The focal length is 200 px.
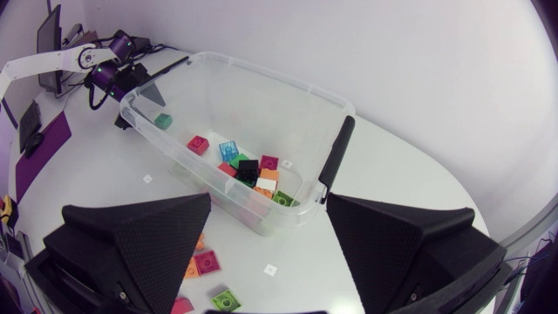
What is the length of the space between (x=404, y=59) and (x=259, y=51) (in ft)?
1.41

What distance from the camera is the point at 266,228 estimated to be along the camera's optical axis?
26.8 cm

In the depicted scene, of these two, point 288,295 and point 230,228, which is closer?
point 288,295

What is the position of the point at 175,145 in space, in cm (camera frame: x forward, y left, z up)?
(17.7, 9.2, 0.2)

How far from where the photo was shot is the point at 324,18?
0.41 m

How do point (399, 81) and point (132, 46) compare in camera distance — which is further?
point (399, 81)

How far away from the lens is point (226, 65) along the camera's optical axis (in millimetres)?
311

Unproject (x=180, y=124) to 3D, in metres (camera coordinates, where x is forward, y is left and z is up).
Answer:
(0.343, 0.169, 0.042)

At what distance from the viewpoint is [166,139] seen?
0.587 ft

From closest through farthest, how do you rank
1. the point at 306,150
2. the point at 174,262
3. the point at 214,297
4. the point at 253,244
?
the point at 174,262 → the point at 214,297 → the point at 253,244 → the point at 306,150

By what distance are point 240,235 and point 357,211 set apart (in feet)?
0.85

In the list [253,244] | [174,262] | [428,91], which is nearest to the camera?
[174,262]

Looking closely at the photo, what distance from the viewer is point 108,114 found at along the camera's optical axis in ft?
1.45

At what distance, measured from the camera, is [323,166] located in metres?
0.17

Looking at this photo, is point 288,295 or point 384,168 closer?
point 288,295

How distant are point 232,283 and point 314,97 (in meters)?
0.30

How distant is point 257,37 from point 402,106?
46.9cm

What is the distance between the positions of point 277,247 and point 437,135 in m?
0.53

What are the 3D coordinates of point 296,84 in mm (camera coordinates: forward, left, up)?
(272, -35, 90)

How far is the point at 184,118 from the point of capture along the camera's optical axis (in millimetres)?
346

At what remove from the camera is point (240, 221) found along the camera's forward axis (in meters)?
0.30

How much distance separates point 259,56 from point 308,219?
56.4cm

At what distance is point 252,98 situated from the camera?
1.058ft
